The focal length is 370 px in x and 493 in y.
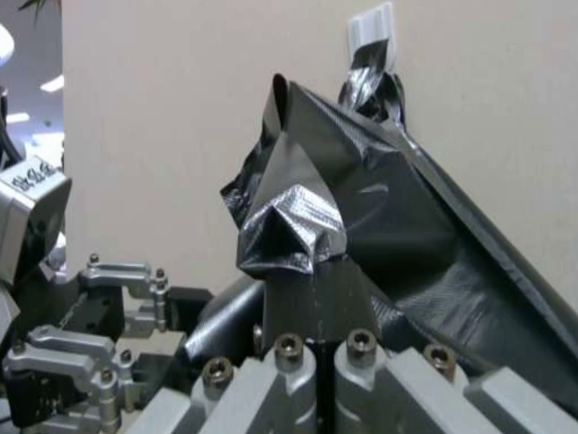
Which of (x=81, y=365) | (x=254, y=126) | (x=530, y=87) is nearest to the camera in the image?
(x=81, y=365)

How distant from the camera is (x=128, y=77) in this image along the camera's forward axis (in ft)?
1.773

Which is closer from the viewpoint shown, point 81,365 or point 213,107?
point 81,365

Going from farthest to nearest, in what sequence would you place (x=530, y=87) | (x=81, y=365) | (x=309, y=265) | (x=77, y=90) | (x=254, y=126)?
(x=77, y=90) > (x=254, y=126) > (x=530, y=87) > (x=81, y=365) > (x=309, y=265)

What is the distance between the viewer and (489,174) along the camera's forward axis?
28.6 centimetres

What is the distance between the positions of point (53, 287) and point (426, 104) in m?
0.294

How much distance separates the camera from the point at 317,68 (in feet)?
1.208

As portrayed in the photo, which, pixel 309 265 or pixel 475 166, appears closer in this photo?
pixel 309 265

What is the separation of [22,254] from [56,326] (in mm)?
37

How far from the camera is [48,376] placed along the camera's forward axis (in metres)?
0.182

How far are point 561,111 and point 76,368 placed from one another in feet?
1.091

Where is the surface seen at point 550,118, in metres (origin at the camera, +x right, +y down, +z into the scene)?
(0.189, -0.053, 0.266)

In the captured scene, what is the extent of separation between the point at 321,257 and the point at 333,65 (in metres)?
0.260

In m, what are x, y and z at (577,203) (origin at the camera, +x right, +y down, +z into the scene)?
(0.202, -0.007, 0.257)

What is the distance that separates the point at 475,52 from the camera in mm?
293

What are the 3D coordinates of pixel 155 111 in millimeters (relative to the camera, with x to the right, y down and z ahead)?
(-185, -110, 502)

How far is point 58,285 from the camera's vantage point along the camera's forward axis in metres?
0.217

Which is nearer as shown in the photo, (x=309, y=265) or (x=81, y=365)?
(x=309, y=265)

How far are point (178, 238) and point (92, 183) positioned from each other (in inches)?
8.43

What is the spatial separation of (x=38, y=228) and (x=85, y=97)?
0.495 m

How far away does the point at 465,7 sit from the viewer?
29.7cm

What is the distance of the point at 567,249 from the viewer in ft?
0.852

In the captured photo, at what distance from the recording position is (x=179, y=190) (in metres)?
0.472
